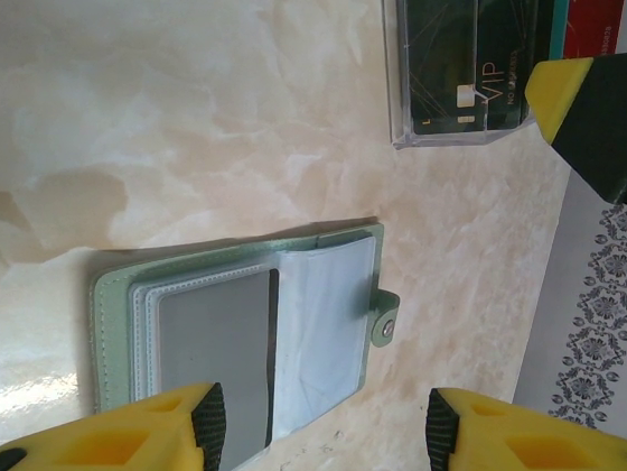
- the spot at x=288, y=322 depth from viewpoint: 0.193 m.
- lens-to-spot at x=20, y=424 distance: 0.131 m.
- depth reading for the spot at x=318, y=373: 0.219 m.
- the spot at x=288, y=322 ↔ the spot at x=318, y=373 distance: 0.043 m.
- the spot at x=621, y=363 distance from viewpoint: 0.576 m.
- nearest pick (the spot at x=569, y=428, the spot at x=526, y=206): The spot at x=569, y=428.
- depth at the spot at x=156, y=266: 0.149 m.
